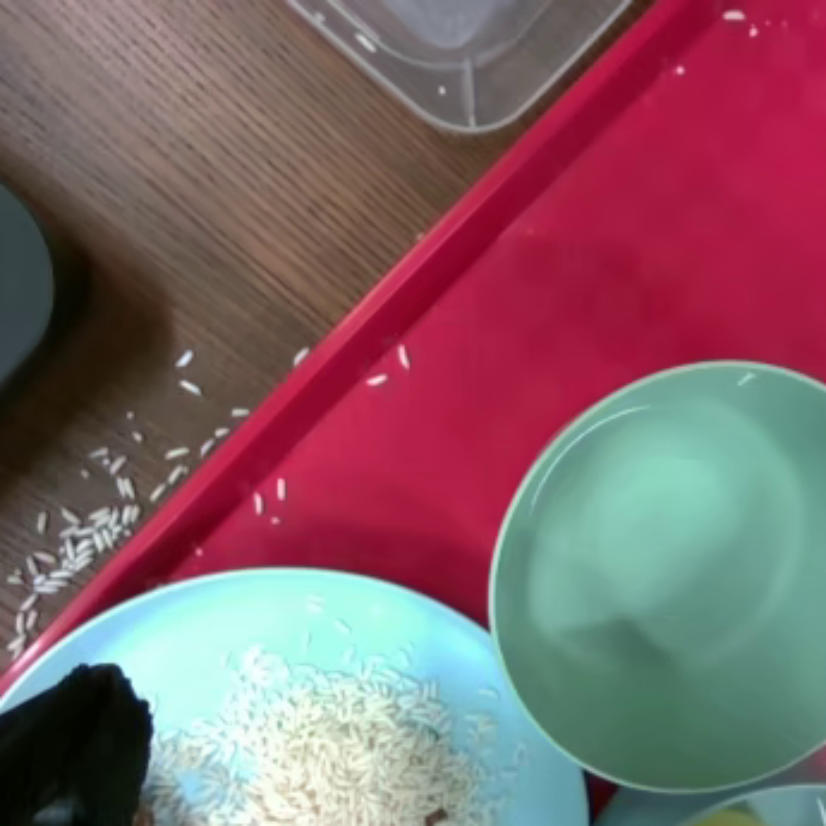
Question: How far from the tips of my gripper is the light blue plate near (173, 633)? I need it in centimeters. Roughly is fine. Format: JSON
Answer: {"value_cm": 17}

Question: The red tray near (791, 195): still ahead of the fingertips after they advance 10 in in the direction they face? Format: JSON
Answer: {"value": false}

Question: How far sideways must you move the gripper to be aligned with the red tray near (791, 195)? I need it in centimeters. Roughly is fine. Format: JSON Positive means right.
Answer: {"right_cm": 8}

